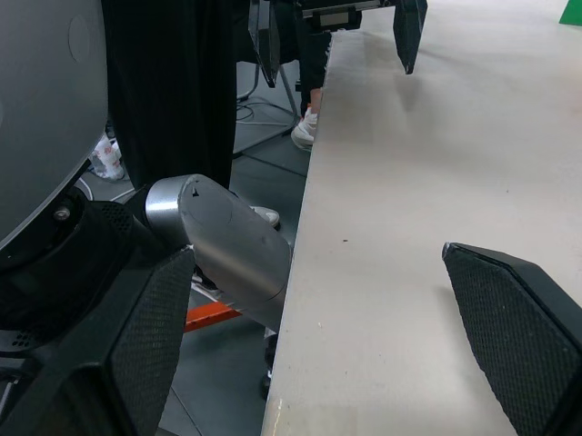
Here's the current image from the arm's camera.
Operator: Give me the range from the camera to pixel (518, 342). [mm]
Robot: 70
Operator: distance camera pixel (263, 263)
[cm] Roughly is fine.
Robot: 39
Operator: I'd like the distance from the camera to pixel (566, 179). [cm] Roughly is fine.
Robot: 16
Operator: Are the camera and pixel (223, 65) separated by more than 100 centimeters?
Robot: no
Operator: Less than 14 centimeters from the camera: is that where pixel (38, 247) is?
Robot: no
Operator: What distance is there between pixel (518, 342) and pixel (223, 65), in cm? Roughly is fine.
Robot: 82
